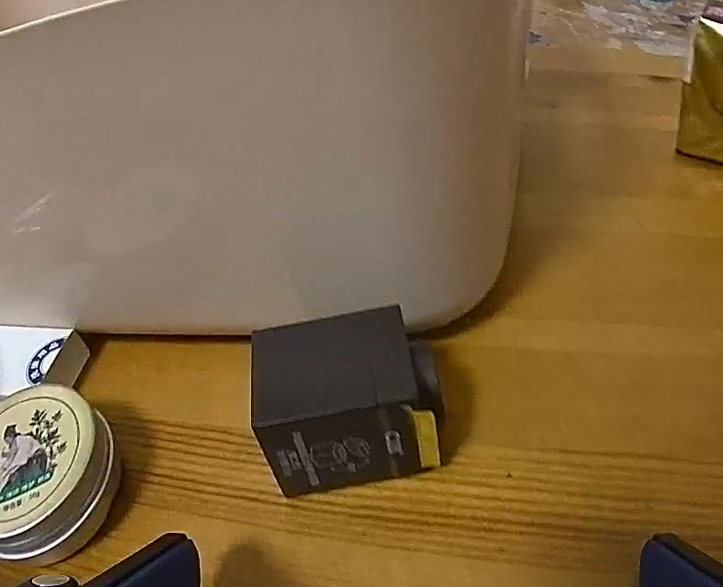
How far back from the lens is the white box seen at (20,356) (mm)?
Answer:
Around 215 mm.
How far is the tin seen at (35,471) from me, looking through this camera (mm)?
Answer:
It's about 169 mm away.
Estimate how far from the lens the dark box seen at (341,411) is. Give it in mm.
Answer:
154 mm from the camera.
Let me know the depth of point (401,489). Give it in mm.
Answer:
The depth is 171 mm.
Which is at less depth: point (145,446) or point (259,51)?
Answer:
Point (259,51), it seems.
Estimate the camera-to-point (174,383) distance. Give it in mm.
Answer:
It's about 214 mm away.
